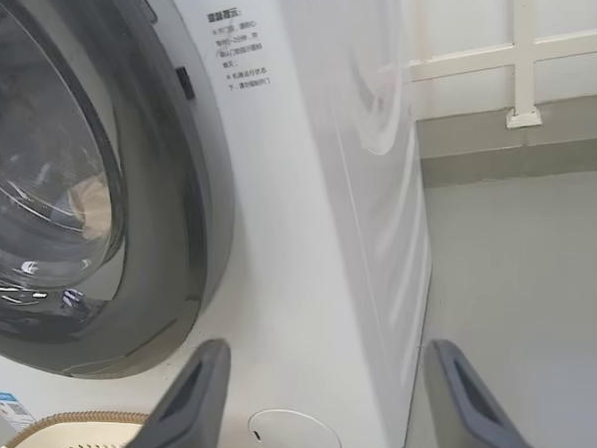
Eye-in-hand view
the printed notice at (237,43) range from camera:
30.3 cm
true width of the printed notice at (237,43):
3.2 cm
